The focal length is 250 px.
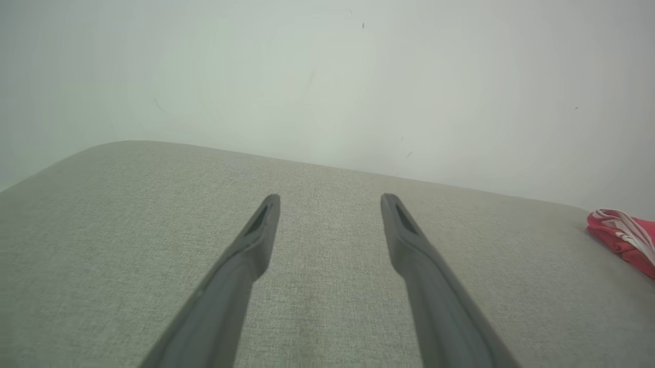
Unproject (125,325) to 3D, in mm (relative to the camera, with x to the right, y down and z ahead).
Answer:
(-141, 91, 164)

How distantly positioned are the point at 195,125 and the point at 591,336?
71.3 cm

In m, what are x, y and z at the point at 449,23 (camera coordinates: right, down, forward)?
(0.248, -0.351, 0.492)

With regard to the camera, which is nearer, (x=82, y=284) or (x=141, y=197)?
(x=82, y=284)

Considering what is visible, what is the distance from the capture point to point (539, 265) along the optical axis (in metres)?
0.298

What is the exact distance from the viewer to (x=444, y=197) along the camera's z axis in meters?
0.424

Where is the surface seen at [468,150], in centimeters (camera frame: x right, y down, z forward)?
(36.1, -11.5, 63.0)

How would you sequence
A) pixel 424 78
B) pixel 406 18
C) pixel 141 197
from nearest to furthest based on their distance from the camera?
pixel 141 197 → pixel 406 18 → pixel 424 78

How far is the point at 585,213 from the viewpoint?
52.9 centimetres

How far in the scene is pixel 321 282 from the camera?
0.218 metres

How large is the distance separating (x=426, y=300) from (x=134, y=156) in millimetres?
443

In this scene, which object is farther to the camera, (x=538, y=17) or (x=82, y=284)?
(x=538, y=17)

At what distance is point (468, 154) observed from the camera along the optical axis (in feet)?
2.084

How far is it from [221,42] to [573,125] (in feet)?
2.864

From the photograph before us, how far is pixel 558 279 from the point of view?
28.0cm

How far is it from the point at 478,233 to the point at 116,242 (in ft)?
1.362

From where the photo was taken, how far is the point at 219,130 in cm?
56.2

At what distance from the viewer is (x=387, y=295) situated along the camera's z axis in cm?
21.9

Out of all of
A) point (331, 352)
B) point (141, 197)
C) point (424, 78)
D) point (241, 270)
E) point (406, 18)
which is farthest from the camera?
point (424, 78)

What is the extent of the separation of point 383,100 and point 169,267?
516 mm

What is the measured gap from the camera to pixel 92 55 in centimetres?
47.0

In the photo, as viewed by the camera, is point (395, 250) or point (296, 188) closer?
point (395, 250)

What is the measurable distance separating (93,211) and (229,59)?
0.390m
